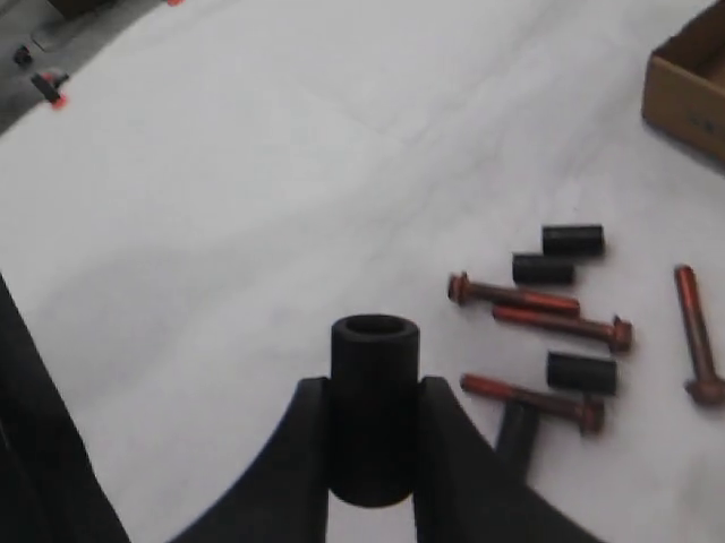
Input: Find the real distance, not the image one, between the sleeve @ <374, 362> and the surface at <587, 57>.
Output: 35.5 centimeters
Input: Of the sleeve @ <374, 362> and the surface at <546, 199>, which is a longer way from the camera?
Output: the surface at <546, 199>
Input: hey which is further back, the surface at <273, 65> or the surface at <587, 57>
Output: the surface at <273, 65>
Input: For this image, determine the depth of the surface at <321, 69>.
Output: 46.8 centimeters
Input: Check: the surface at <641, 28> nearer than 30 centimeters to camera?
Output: no
